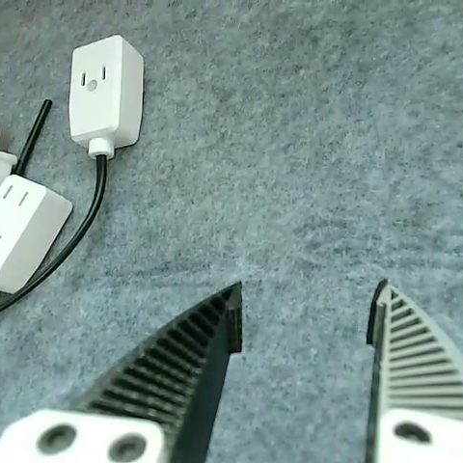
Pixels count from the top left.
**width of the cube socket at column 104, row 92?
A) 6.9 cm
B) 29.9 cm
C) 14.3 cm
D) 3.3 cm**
D

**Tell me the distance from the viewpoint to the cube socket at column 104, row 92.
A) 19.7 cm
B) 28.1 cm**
A

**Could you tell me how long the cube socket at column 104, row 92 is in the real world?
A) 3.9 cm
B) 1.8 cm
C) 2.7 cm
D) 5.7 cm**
D

